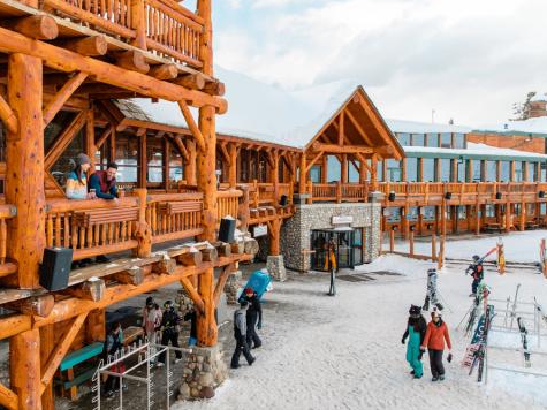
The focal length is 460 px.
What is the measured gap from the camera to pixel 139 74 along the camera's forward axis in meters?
7.49

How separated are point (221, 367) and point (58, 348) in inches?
209

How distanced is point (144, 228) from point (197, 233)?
2.00 metres

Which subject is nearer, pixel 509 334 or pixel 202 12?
pixel 202 12

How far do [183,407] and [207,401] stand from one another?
54 centimetres

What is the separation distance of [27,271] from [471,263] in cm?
2486

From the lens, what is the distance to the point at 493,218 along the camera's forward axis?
4164cm

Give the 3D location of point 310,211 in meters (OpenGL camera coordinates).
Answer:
(1.82, -0.31, -23.23)

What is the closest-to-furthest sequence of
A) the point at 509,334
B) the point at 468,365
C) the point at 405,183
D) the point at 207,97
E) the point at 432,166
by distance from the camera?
the point at 207,97 < the point at 468,365 < the point at 509,334 < the point at 405,183 < the point at 432,166

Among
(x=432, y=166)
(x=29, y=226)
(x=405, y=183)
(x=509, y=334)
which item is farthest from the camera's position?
(x=432, y=166)

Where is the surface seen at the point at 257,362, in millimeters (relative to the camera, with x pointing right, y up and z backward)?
(-432, -4054, -11839)

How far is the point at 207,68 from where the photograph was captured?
960 cm

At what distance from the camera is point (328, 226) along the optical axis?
2385cm

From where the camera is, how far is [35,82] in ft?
17.6

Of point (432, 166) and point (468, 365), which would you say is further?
point (432, 166)

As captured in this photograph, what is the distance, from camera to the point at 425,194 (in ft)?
108

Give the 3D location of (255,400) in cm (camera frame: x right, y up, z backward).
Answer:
(-41, -418, -984)

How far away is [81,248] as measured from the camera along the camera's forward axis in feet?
20.3

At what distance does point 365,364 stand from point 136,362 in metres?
5.84

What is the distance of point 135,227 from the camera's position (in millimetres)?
7381

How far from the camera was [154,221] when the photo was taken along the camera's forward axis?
7.97 meters

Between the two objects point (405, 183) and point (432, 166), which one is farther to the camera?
point (432, 166)

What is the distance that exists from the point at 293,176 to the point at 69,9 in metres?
17.8
